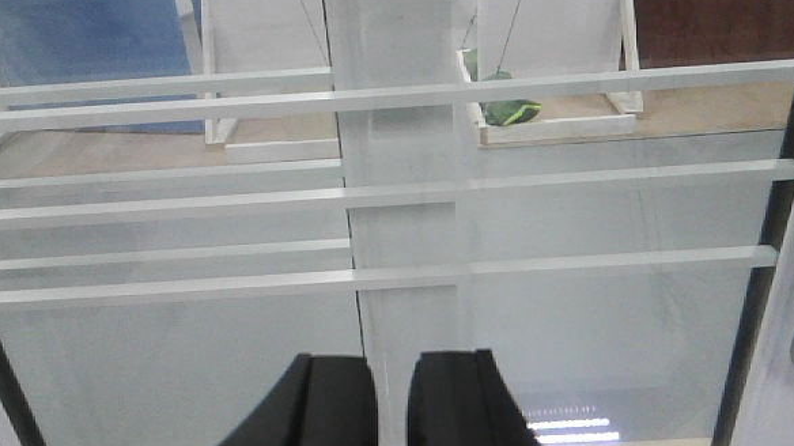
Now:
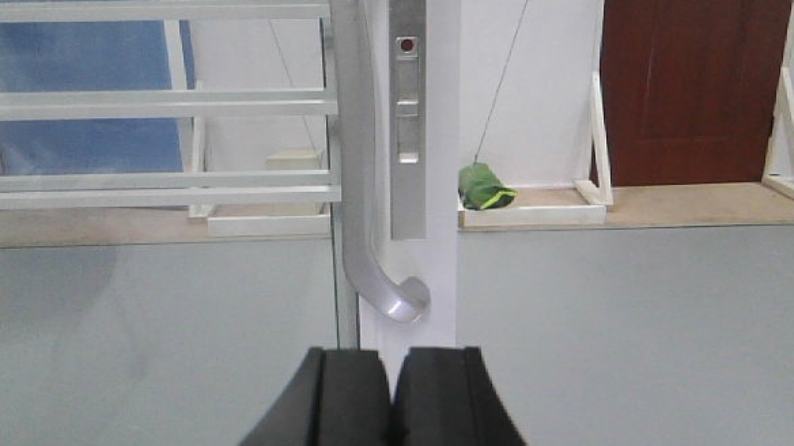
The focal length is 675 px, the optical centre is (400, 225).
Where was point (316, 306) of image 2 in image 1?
hidden
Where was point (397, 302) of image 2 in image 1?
hidden
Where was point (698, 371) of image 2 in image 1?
[728, 300]
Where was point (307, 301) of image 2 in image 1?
hidden
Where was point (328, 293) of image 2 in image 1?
hidden
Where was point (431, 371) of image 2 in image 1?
on the gripper
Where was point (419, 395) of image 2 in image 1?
on the gripper
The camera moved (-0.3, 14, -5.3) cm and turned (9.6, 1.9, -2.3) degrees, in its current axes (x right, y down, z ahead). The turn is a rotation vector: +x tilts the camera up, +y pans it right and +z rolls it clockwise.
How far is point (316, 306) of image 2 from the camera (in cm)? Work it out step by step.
In image 1: hidden, so can't triangulate
Depth ≈ 57.4 cm
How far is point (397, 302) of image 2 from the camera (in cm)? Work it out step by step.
In image 1: hidden, so can't triangulate
Depth ≈ 49.8 cm
